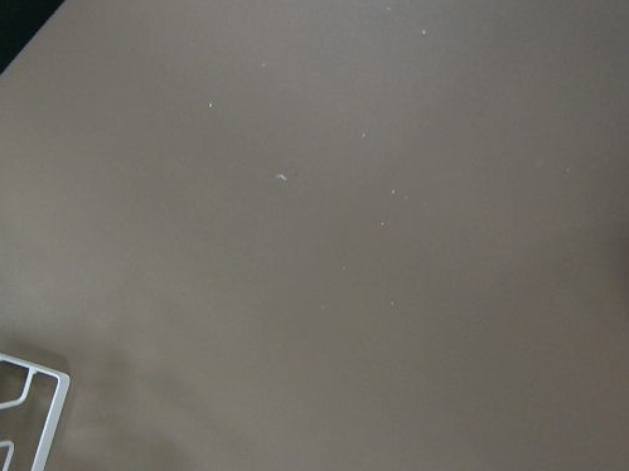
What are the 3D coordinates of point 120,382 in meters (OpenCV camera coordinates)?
(-0.146, 0.111, 0.434)

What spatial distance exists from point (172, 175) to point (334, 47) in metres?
0.162

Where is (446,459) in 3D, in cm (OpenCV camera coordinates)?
(8.8, 14.9, 38.9)

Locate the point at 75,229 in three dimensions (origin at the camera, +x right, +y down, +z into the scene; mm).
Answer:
(-193, -5, 465)

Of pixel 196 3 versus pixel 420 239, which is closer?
pixel 420 239

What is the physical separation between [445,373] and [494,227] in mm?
107

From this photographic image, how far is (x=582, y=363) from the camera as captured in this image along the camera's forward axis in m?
0.389

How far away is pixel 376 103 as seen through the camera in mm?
447

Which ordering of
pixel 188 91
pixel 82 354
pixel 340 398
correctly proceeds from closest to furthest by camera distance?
pixel 340 398, pixel 82 354, pixel 188 91

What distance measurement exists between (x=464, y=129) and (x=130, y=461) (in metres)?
0.344

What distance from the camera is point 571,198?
41.2cm

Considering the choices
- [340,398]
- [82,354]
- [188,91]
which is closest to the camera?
[340,398]

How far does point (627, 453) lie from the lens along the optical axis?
0.374 meters

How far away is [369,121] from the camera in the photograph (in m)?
0.445

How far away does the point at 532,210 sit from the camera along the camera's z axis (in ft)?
1.358

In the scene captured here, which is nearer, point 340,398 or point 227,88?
point 340,398

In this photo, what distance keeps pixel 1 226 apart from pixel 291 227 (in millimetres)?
245

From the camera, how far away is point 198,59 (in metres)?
0.479

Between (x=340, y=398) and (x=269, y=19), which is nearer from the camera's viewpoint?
(x=340, y=398)

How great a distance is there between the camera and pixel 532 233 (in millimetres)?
411

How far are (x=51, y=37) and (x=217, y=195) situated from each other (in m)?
0.217

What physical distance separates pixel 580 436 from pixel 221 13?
0.412 m

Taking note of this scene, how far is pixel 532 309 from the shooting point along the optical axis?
401 mm
